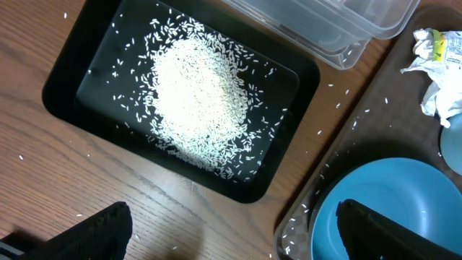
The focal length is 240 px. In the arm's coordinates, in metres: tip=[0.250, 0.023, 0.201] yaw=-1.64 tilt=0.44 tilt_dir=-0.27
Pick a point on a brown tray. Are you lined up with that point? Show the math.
Brown tray: at (393, 132)
Where the gripper would land: (216, 153)
Offset right in the image: about 0.242 m
Offset up in the image: about 0.029 m
Image right, in the arm's axes = (cos(yaw), sin(yaw)) = (cos(-1.64), sin(-1.64)) = (-0.069, -0.998)
Image up, in the arm's axes = (-sin(yaw), cos(yaw)) = (0.998, -0.069)
Move = offset right * image right + offset up * image up = 0.242 * (-0.069, -0.998) + 0.029 * (0.998, -0.069) = (0.012, -0.244) m
New position = tip + move = (0.250, 0.023) + (0.012, -0.244) = (0.262, -0.221) m
Length of the move = sqrt(0.012^2 + (-0.244)^2) = 0.244 m
Lined up (within 0.02 m)? 0.244 >= 0.02, so no
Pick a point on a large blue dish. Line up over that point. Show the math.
Large blue dish: at (397, 185)
Where the gripper would land: (216, 153)
Offset right in the image: about 0.245 m
Offset up in the image: about -0.043 m
Image right, in the arm's axes = (cos(yaw), sin(yaw)) = (cos(-1.64), sin(-1.64)) = (-0.069, -0.998)
Image up, in the arm's axes = (-sin(yaw), cos(yaw)) = (0.998, -0.069)
Move = offset right * image right + offset up * image up = 0.245 * (-0.069, -0.998) + (-0.043) * (0.998, -0.069) = (-0.060, -0.242) m
New position = tip + move = (0.250, 0.023) + (-0.060, -0.242) = (0.190, -0.219) m
Length of the move = sqrt((-0.060)^2 + (-0.242)^2) = 0.249 m
Lined up already (within 0.02 m)? 0.249 >= 0.02, so no
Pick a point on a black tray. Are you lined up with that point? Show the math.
Black tray: at (90, 112)
Where the gripper would land: (216, 153)
Offset right in the image: about -0.157 m
Offset up in the image: about 0.051 m
Image right, in the arm's axes = (cos(yaw), sin(yaw)) = (cos(-1.64), sin(-1.64)) = (-0.069, -0.998)
Image up, in the arm's axes = (-sin(yaw), cos(yaw)) = (0.998, -0.069)
Move = offset right * image right + offset up * image up = -0.157 * (-0.069, -0.998) + 0.051 * (0.998, -0.069) = (0.062, 0.153) m
New position = tip + move = (0.250, 0.023) + (0.062, 0.153) = (0.312, 0.176) m
Length of the move = sqrt(0.062^2 + 0.153^2) = 0.165 m
Lined up (within 0.02 m)? 0.165 >= 0.02, so no
